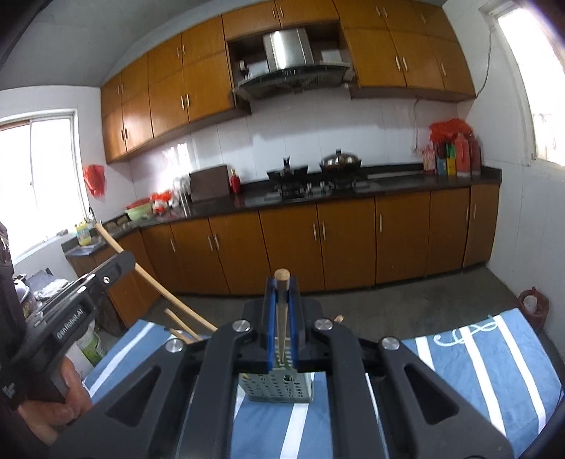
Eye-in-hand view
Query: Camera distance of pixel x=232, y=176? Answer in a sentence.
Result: Seen from the camera, pixel x=232, y=176 lies at a depth of 189 centimeters.
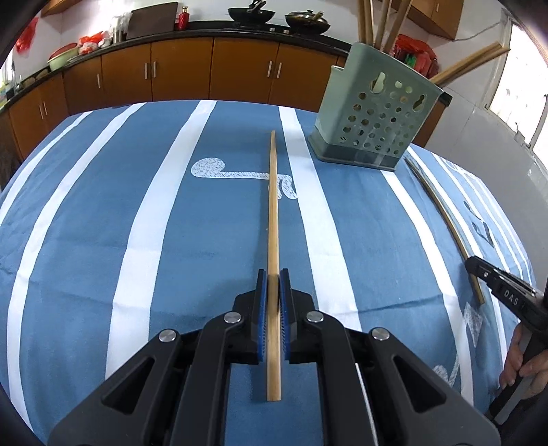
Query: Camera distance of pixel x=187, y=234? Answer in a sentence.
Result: Seen from the camera, pixel x=187, y=234 lies at a depth of 14 centimeters.
